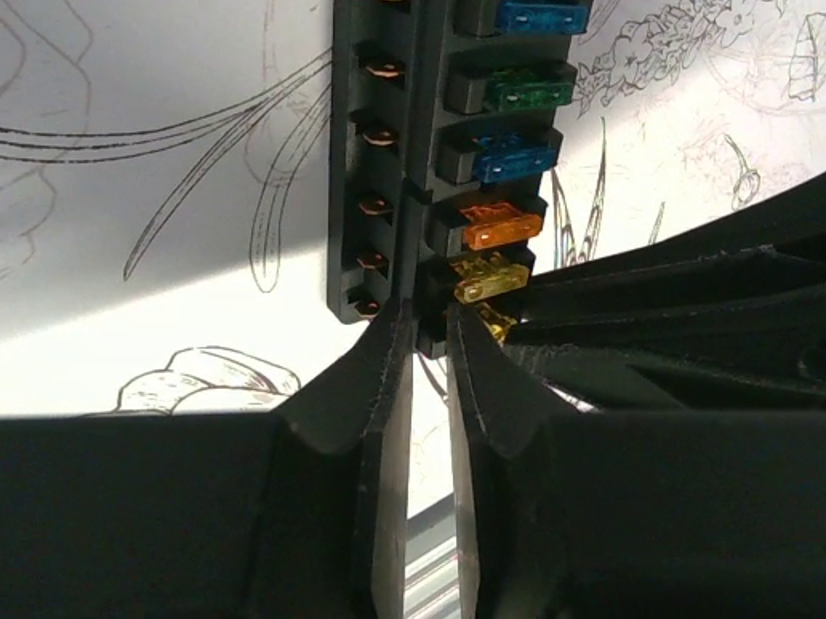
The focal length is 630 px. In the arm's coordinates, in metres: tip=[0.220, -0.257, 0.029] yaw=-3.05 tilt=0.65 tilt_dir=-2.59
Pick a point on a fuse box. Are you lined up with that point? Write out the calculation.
Fuse box: pixel (445, 91)
Going straight down, the gripper lands at: (387, 287)
Error right in the image ≈ 0.009 m
Error up in the image ≈ 0.053 m
Image right, in the arm's axes = (cos(yaw), sin(yaw)) = (cos(-3.05), sin(-3.05)) = (-0.996, -0.091)
Image up, in the arm's axes = (-sin(yaw), cos(yaw)) = (0.091, -0.996)
Move = error right * image right + error up * image up = 0.009 * (-0.996, -0.091) + 0.053 * (0.091, -0.996) = (-0.004, -0.054) m
Target = tip + move = (0.220, -0.257) + (-0.004, -0.054) = (0.216, -0.311) m
Length of the move = sqrt((-0.004)^2 + (-0.054)^2) = 0.054 m
Lined up (within 0.02 m)? 0.054 >= 0.02, so no
